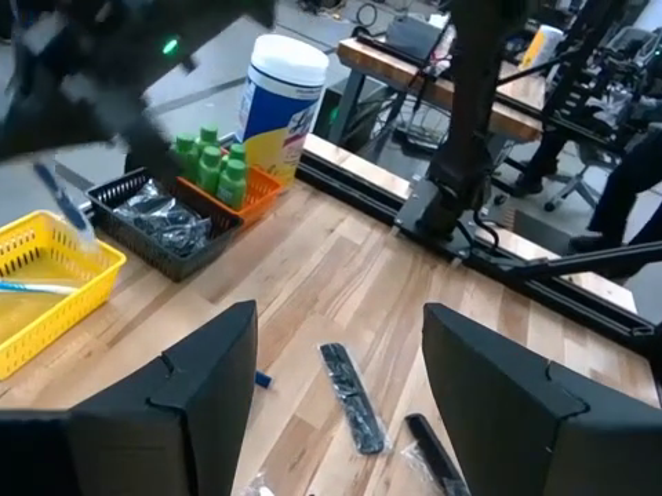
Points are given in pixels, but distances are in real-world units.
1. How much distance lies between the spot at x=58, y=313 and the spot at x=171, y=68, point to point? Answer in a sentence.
They're about 9.5 inches apart.
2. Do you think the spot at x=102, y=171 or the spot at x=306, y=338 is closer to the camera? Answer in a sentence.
The spot at x=306, y=338 is the nearer one.
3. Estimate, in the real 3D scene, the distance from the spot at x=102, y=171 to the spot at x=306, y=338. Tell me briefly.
roughly 73.6 inches
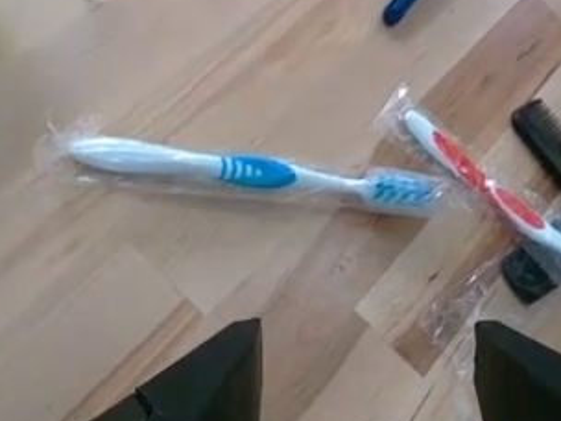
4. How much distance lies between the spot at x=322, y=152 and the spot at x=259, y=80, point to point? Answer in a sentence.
They're about 1.8 inches apart.
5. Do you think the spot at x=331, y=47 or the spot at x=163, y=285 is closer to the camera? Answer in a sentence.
The spot at x=163, y=285 is the nearer one.
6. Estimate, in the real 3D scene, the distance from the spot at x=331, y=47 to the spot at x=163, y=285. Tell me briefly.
roughly 5.8 inches
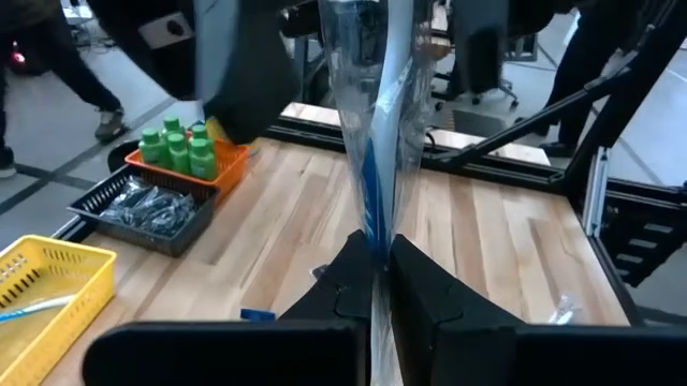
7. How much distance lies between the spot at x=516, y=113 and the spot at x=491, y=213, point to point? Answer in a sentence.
They're about 115.6 inches apart.
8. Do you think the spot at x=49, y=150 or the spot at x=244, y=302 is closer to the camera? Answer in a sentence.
The spot at x=244, y=302 is the nearer one.
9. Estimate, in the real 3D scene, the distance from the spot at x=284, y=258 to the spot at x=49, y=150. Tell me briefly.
roughly 90.1 inches
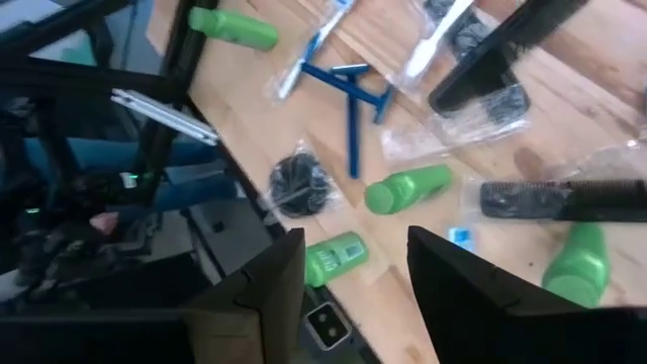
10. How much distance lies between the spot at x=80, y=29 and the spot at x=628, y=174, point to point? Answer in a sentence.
They're about 22.0 inches apart.
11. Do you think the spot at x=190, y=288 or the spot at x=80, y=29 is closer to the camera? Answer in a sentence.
The spot at x=80, y=29 is the nearer one.
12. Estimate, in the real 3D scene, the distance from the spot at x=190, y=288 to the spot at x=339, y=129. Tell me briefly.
roughly 81.6 inches
